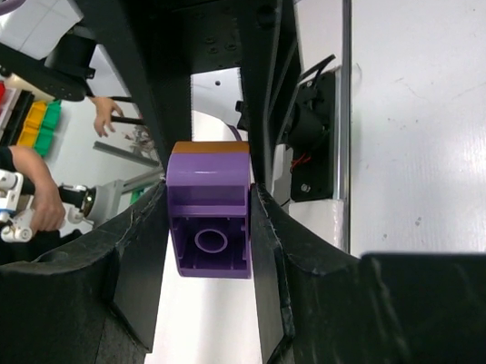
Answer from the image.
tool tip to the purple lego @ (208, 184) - 0.017 m
